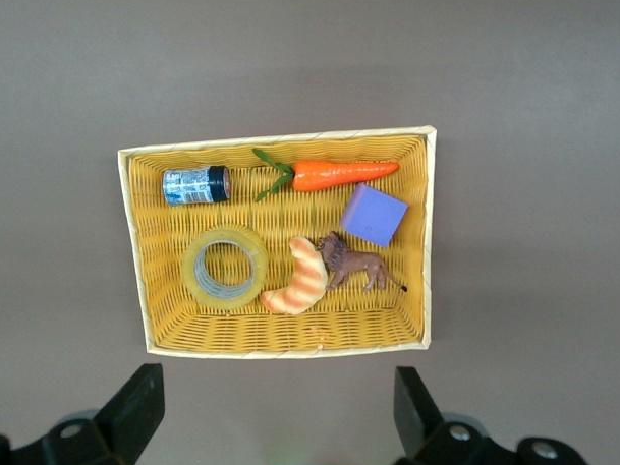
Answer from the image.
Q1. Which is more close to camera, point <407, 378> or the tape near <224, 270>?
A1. point <407, 378>

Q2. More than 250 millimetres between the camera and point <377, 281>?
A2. Yep.

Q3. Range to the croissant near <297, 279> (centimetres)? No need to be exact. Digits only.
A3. 55

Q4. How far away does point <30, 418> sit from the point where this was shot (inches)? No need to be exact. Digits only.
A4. 25

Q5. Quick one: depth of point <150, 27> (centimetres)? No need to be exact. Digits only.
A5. 51

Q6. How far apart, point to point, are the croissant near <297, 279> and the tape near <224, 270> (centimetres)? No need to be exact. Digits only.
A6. 11

